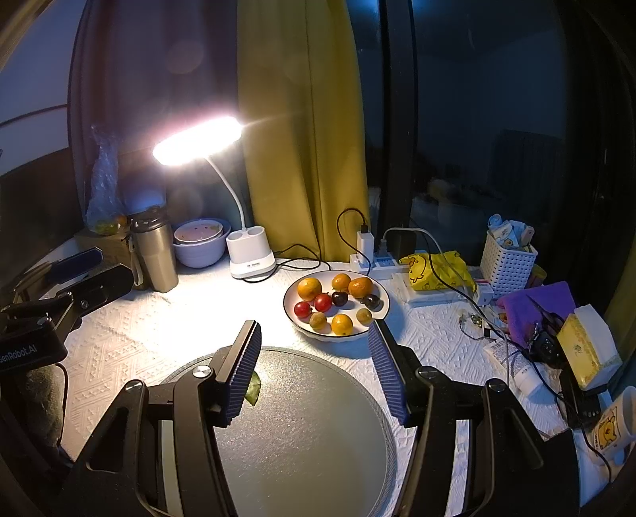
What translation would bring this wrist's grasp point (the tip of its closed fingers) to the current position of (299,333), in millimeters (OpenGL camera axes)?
(-25, -80, -246)

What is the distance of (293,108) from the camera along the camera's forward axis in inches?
14.93

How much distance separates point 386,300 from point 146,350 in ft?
1.381

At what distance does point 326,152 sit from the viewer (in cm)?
43.6

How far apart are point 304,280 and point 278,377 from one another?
0.178m

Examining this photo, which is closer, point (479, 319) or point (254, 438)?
point (254, 438)

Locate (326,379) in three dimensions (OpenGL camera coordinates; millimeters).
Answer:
(15, -156, -294)

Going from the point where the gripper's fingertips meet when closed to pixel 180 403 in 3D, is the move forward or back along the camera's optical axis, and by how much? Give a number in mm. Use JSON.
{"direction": "back", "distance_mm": 73}

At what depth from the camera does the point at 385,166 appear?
0.502 m

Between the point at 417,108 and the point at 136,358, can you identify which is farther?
the point at 417,108

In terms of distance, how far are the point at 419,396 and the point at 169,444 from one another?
0.965 ft

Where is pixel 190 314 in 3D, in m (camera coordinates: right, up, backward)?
(-0.229, -0.099, -0.401)

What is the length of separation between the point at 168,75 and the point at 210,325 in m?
0.592

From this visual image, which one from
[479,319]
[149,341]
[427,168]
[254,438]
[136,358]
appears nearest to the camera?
[254,438]

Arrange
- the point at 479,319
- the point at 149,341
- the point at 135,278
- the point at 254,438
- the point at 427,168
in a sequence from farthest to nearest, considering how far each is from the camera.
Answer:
the point at 427,168, the point at 135,278, the point at 479,319, the point at 149,341, the point at 254,438

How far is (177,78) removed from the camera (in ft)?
1.298

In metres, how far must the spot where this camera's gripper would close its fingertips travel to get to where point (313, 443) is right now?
0.185

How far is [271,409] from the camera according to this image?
254 mm

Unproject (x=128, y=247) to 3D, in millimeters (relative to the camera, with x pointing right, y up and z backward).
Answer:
(-374, 27, -389)

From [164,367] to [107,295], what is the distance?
0.864ft

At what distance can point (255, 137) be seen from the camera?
1.411 feet

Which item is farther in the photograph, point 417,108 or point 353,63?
point 417,108

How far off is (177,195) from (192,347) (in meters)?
0.418

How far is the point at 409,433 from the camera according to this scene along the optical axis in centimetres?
21.6

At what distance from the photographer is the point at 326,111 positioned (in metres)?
0.386

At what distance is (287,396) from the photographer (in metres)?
0.272

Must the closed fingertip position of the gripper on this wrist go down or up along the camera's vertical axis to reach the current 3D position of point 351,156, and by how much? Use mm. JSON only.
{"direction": "up", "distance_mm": 225}
